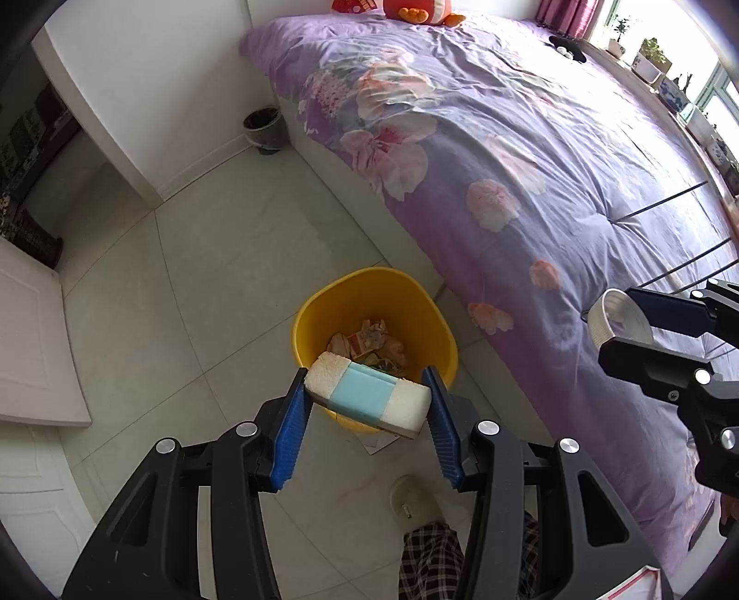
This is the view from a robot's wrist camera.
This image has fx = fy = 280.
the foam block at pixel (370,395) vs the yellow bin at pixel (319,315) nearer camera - The foam block.
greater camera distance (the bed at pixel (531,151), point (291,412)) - The bed at pixel (531,151).
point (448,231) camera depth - 387 mm.
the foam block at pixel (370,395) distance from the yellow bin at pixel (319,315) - 369 mm.
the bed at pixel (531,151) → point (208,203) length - 1073 mm.
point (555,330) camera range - 312 mm.
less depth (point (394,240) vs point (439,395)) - Point (439,395).
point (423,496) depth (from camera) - 603 mm.
